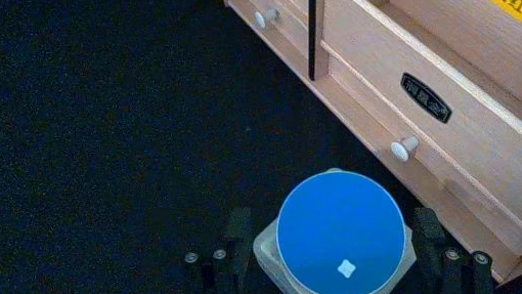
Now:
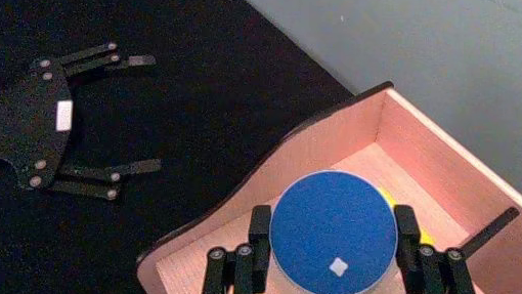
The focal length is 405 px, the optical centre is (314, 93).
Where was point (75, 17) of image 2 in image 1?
out of view
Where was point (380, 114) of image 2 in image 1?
out of view
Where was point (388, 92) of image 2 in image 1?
out of view
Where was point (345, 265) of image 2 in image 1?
moved
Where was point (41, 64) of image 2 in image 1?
out of view
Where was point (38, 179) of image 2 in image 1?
out of view
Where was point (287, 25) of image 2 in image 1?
out of view
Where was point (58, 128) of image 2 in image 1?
out of view
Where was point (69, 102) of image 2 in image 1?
out of view
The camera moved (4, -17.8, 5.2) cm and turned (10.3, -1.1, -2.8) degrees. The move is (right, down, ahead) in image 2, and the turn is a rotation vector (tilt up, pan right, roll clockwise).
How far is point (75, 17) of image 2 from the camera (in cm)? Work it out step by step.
Same point in image 1: out of view, so can't triangulate
Depth ≈ 56.5 cm
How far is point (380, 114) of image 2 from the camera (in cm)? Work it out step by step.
Same point in image 1: out of view, so can't triangulate
Depth ≈ 28.6 cm
